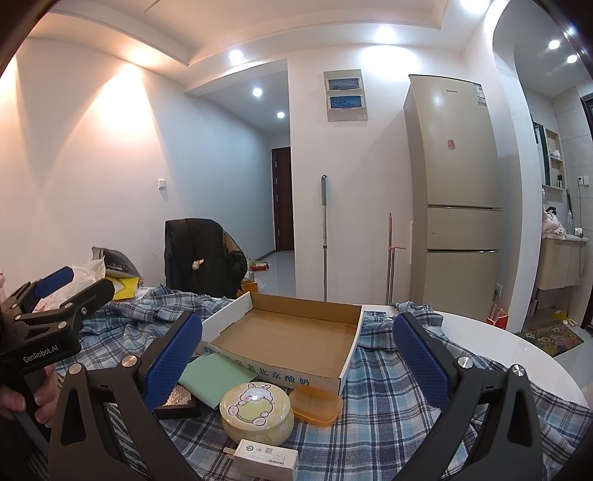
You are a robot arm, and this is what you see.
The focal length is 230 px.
Q: Estimate the real-world distance between the empty cardboard box seen at (293,333) and the point at (208,407). (in cm)
A: The direct distance between the empty cardboard box seen at (293,333) and the point at (208,407) works out to 20.5 cm.
Q: The green flat case seen at (213,374) or the round yellow rabbit tin seen at (257,411), farther from camera?
A: Of the green flat case seen at (213,374) and the round yellow rabbit tin seen at (257,411), the more remote from the camera is the green flat case.
Q: Are the camera and the empty cardboard box seen at (293,333) separated by more than 20 cm? (yes/no)
A: Yes
Q: which one is more distant the point at (482,319) or the point at (208,407)
A: Between the point at (482,319) and the point at (208,407), the object deeper in the scene is the point at (482,319).
Q: For the orange lid seen at (315,403) and the point at (274,209), whose distance to the camera is larger?
A: Depth comparison of the orange lid seen at (315,403) and the point at (274,209): the farther is the point at (274,209).
Q: distance from camera to the point at (207,190), in cm?
A: The distance from the camera to the point at (207,190) comes out to 261.6 cm.
Q: Looking from the camera, how much further away is the point at (177,158) than the point at (126,308), in cm?
A: Taking the point at (126,308) as the reference, the point at (177,158) is farther away by 169.1 cm.
